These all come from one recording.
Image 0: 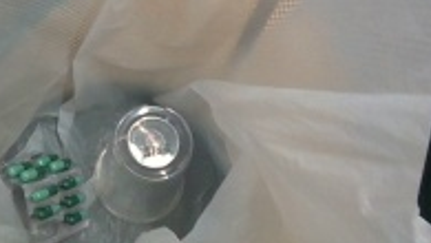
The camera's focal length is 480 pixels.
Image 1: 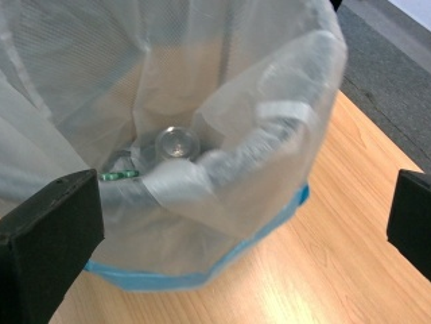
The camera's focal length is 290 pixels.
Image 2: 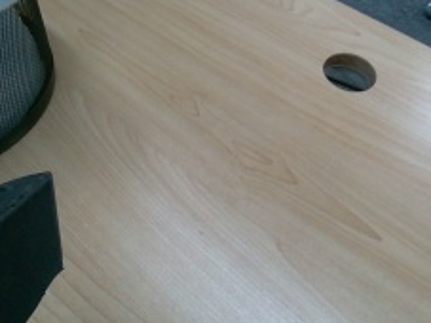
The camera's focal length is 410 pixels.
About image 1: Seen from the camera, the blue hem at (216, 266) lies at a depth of 21 cm.
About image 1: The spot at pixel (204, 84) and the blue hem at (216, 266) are 20 cm apart.
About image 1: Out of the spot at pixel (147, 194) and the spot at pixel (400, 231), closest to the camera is the spot at pixel (400, 231).
